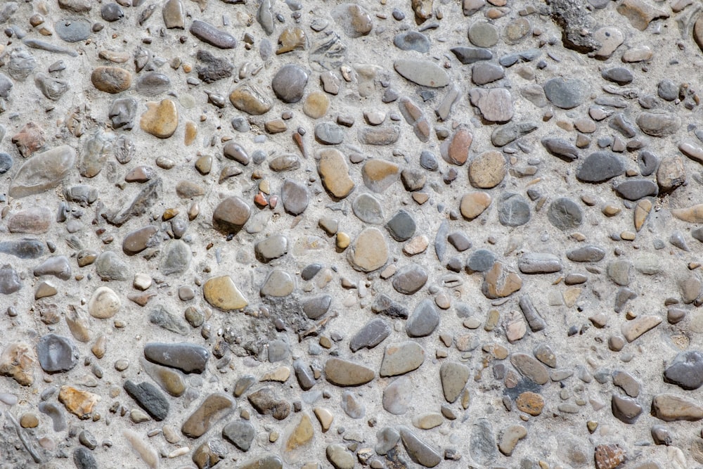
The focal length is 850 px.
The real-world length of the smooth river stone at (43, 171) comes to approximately 0.045 m.
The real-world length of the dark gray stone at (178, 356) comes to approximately 0.036 m.
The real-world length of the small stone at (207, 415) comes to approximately 0.033 m.
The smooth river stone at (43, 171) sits 0.486 m from the camera.
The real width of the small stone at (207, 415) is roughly 0.013 m.
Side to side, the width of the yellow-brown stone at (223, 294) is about 0.019 m.
